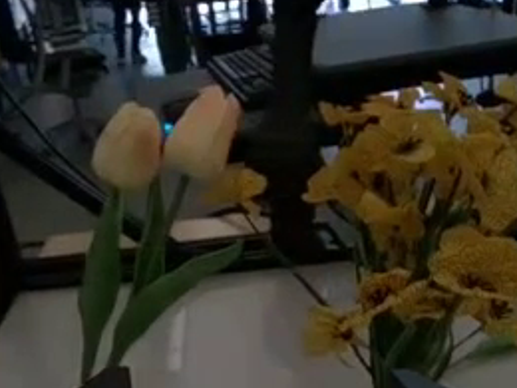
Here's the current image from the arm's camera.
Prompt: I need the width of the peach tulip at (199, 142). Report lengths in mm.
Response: 27 millimeters

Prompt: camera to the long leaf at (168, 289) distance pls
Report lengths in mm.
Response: 325 millimeters

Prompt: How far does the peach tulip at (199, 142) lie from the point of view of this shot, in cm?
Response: 30.7 centimeters

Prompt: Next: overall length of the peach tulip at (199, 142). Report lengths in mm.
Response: 45 millimeters

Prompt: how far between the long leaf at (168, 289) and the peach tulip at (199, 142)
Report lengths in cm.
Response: 7.5 centimeters

